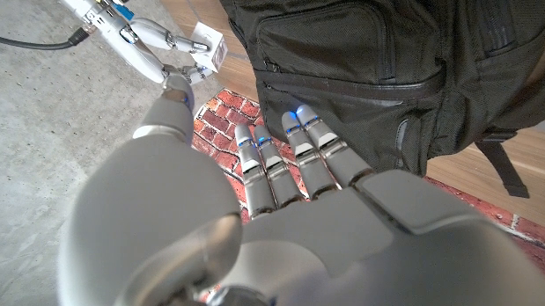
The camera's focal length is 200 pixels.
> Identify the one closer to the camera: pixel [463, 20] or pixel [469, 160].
pixel [463, 20]
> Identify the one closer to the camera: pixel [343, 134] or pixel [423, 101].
pixel [423, 101]
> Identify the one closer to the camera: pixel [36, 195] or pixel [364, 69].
pixel [364, 69]
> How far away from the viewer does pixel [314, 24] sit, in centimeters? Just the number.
22.2
